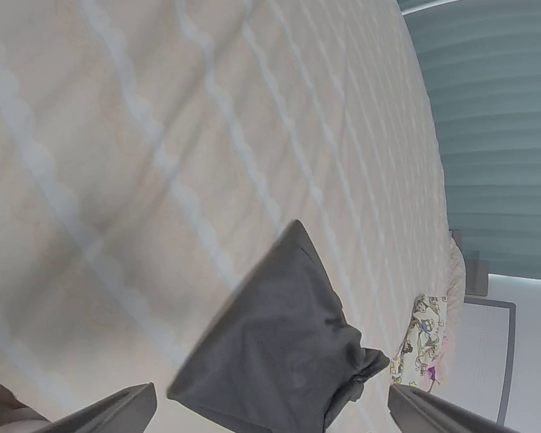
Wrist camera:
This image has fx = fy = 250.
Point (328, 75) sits 34.7 cm from the camera.
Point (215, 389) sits 16.6 cm from the camera.
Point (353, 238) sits 37.3 cm from the camera.
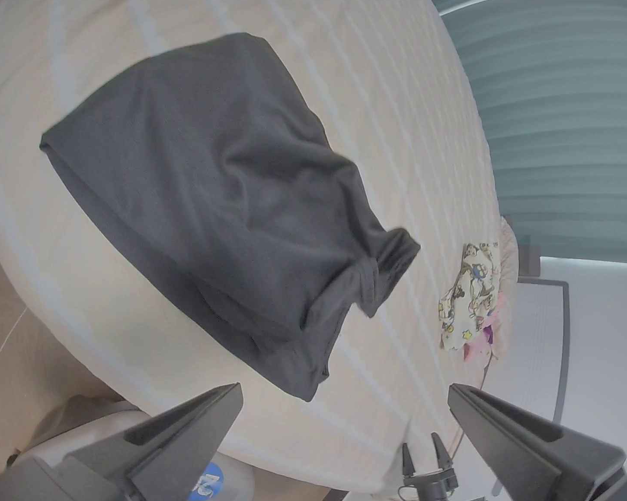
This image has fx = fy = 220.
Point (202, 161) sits 14.1 cm from the camera.
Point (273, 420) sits 18.4 cm from the camera.
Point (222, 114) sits 14.8 cm from the camera.
